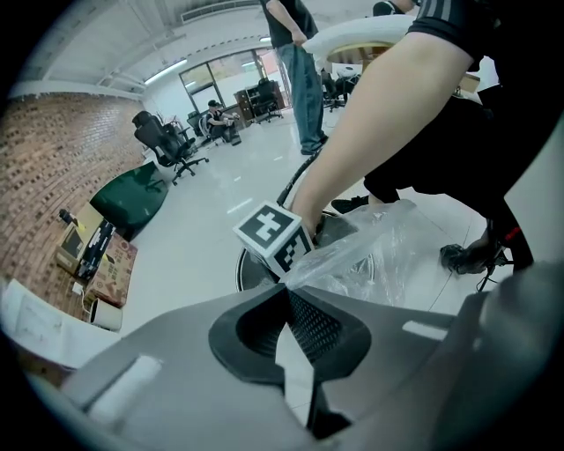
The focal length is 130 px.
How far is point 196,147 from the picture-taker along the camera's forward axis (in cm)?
349.4

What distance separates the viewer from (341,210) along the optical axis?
58.3 cm

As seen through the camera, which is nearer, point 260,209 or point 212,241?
point 260,209

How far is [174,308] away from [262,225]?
0.780m

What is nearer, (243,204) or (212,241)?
(212,241)

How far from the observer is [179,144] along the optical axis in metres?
1.440

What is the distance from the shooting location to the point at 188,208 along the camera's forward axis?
109.5 centimetres

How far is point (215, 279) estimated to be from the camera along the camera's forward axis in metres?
0.563

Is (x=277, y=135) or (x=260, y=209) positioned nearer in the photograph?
(x=260, y=209)

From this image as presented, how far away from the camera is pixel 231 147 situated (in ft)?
7.073

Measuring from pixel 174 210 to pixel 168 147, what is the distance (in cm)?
101.4

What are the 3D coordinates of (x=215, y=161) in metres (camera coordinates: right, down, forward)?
(-1.072, -0.938, 1.835)

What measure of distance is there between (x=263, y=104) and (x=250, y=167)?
10.429ft

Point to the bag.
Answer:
(371, 247)

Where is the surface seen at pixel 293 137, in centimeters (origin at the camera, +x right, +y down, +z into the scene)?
(12.6, -111.7, 159.4)

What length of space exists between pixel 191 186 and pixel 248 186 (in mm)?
992

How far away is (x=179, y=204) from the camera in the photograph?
3.991ft

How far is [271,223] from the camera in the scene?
0.491 feet
